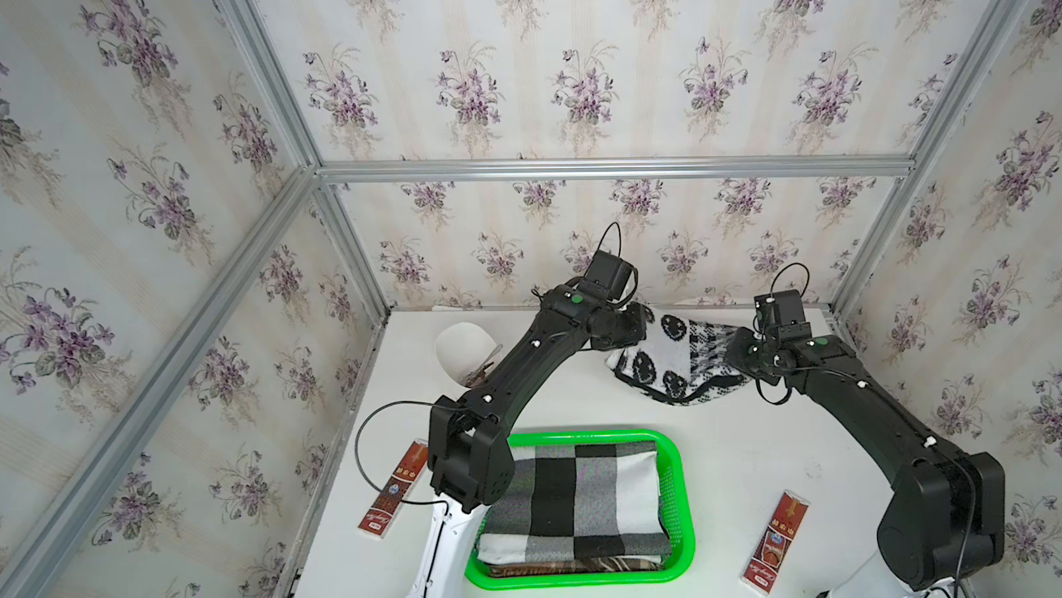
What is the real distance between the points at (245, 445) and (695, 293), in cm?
99.5
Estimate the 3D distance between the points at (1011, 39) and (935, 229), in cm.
31.4
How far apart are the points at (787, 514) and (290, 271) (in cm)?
103.7
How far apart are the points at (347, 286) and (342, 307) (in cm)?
5.2
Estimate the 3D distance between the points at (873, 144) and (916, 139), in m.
0.077
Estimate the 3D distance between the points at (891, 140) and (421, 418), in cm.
101.5
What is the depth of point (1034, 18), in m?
0.740
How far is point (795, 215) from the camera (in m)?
1.085
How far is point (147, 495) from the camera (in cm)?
62.2
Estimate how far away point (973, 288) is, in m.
0.863
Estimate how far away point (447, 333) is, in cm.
94.4
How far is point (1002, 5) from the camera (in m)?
0.758
